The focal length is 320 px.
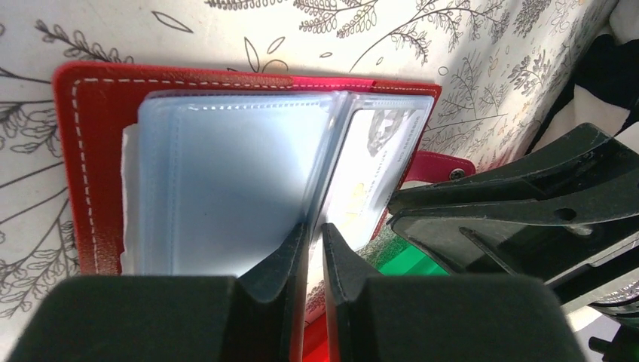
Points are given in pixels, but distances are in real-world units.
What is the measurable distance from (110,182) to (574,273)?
0.666ft

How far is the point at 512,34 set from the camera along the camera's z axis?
0.199 m

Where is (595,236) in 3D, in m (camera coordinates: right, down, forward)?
(0.131, 0.025, 0.153)

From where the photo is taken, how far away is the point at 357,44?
0.382 ft

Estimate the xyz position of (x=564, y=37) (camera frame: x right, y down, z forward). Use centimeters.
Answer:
(20.8, -12.6, 27.4)

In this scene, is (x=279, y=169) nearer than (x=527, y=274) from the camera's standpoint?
Yes

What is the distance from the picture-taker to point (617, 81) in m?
0.299

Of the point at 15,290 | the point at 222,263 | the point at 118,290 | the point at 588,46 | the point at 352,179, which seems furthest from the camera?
the point at 588,46

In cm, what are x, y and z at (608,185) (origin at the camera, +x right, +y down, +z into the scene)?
(13.4, 0.1, 14.9)

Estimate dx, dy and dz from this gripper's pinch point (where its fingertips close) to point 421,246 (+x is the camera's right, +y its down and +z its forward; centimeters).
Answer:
(5.7, 1.5, 2.6)

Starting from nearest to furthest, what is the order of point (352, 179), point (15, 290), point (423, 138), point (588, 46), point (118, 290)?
point (118, 290) → point (15, 290) → point (352, 179) → point (423, 138) → point (588, 46)

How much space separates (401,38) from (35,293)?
0.482 feet

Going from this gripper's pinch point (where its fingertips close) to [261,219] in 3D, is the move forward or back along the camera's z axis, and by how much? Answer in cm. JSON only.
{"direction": "back", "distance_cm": 3.0}

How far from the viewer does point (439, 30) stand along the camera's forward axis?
146mm

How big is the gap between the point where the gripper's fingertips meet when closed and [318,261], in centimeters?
3.9

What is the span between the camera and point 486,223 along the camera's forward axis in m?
0.162

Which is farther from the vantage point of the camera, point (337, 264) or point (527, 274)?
point (527, 274)

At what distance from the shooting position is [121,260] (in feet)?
0.297

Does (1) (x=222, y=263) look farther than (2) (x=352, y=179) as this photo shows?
No

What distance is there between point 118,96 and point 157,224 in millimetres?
35

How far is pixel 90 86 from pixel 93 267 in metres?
0.050

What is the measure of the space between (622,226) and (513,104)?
161 millimetres

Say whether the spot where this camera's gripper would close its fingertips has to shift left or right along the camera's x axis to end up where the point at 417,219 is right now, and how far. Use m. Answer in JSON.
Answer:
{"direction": "right", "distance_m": 0.051}

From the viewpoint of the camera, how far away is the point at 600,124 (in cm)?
32.3

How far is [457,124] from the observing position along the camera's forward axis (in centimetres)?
21.7

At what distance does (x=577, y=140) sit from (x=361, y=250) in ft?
0.458

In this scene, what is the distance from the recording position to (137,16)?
0.224 ft
